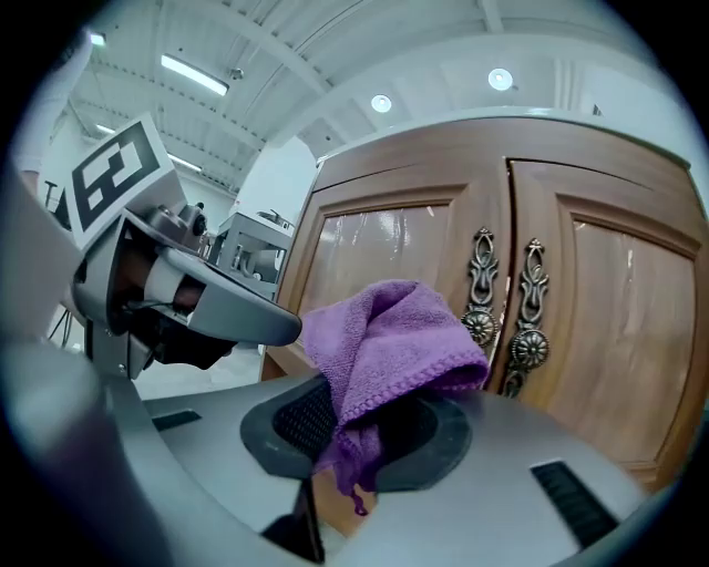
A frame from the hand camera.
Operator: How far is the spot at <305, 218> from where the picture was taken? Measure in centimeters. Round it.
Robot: 26 cm
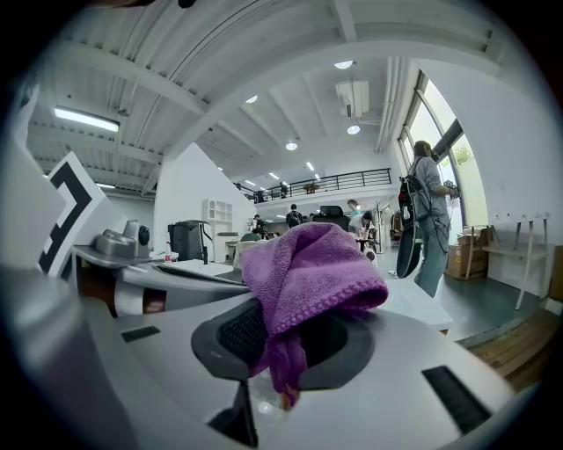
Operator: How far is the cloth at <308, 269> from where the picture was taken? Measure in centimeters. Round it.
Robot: 9 cm
